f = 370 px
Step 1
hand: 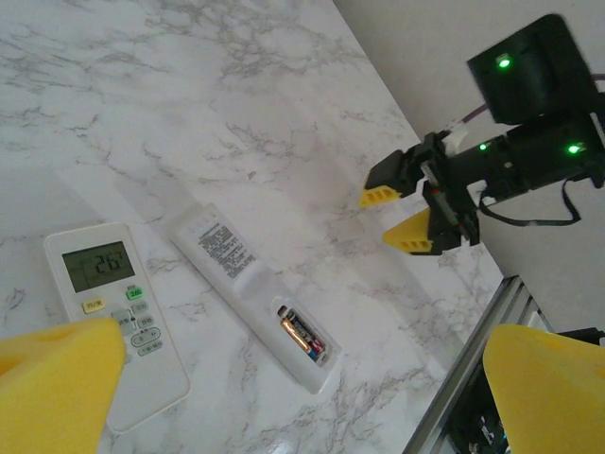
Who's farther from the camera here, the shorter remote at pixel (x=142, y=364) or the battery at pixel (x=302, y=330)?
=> battery
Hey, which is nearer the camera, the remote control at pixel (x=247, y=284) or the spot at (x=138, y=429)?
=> spot at (x=138, y=429)
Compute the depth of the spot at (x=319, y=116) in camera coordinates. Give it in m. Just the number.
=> 0.510
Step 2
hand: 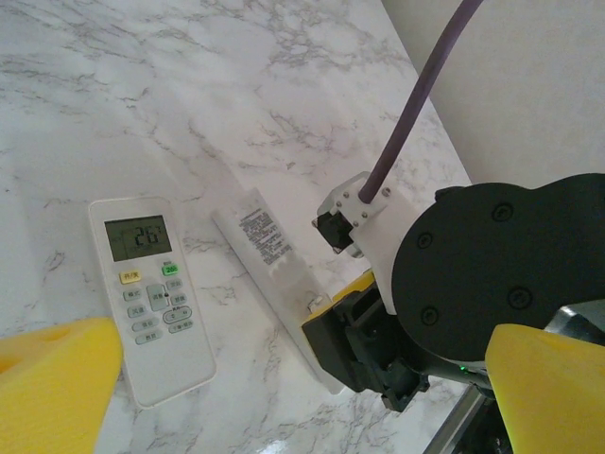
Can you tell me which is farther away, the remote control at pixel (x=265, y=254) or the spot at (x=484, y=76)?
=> spot at (x=484, y=76)
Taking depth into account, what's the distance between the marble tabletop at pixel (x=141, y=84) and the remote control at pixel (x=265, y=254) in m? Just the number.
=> 0.173
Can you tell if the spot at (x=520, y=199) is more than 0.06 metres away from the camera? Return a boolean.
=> true
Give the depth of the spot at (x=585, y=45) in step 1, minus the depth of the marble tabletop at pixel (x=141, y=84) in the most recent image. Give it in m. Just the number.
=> 0.251
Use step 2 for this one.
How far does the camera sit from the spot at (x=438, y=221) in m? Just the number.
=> 0.124
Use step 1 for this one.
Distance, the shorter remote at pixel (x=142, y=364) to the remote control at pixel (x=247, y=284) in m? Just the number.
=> 0.099
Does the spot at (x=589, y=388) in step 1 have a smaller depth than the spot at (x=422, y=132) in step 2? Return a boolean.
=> true
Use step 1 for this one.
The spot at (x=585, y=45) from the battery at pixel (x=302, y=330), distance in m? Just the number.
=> 0.607
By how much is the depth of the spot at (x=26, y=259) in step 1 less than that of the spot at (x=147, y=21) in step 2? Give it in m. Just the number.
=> 0.096
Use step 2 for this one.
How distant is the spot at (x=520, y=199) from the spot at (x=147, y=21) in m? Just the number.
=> 0.348
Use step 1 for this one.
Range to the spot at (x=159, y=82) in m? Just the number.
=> 0.361
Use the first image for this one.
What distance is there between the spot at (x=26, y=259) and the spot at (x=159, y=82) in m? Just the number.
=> 0.209
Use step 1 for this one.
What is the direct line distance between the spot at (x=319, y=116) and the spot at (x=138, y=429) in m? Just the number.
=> 0.414
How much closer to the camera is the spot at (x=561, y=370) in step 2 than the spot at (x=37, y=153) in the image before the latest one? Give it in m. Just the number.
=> 0.194
